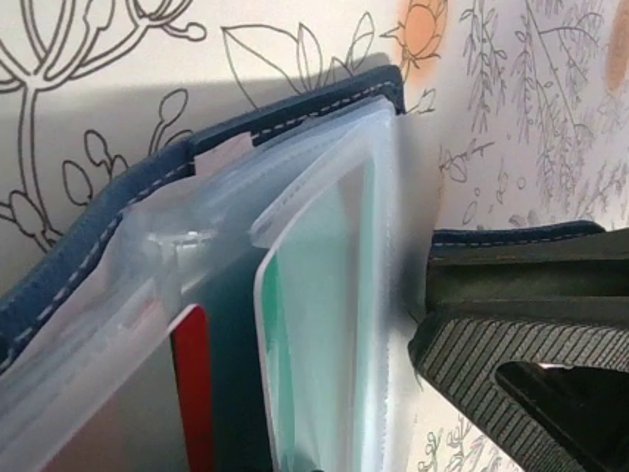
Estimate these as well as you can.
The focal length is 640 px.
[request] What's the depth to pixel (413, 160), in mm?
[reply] 137
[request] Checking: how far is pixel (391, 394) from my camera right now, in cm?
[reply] 14.8
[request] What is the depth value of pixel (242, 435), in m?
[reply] 0.100
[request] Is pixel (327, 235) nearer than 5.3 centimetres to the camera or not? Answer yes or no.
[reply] No
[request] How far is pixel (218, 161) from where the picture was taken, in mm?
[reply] 91
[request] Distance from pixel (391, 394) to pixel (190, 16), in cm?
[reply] 9.8
